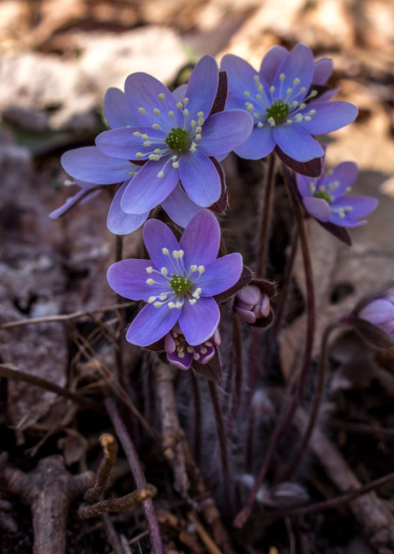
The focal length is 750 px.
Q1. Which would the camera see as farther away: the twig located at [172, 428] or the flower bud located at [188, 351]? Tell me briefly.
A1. Looks like the twig.

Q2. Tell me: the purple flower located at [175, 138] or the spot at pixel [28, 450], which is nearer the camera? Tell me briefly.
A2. The purple flower located at [175, 138].

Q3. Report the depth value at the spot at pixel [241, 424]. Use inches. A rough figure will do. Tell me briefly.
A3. 7 inches.

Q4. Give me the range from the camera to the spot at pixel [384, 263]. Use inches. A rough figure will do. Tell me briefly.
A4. Depth: 8 inches.

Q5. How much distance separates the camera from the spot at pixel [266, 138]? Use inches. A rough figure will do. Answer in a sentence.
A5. It's about 5 inches away.

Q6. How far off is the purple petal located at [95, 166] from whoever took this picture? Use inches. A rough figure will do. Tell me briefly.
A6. Approximately 5 inches.

